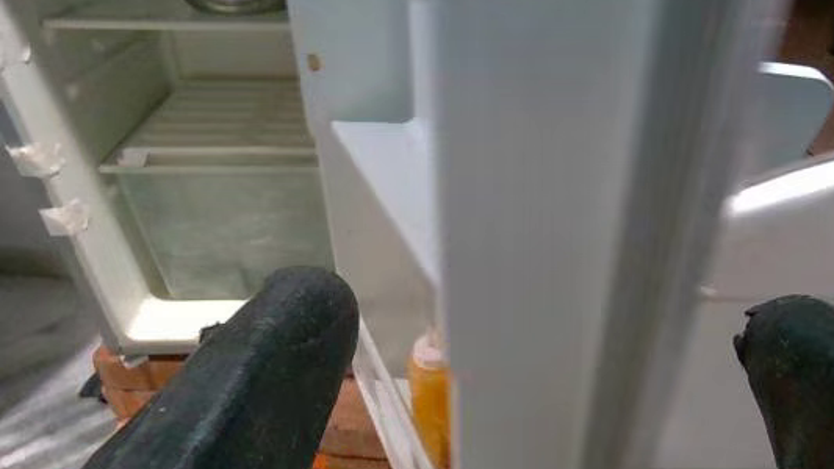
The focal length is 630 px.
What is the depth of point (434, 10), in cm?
21.0
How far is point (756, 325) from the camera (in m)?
0.10
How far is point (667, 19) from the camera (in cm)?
21.6
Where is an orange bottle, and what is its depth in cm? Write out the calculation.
Position in the image: (429, 369)
Edge pixels: (429, 329), (429, 458)
Apparent span = 458 − 329 = 129 px
True span ≈ 11.5 cm
Distance from the camera = focal length × true span ÷ apparent span = 630 × 11.5 ÷ 129 = 56.2 cm
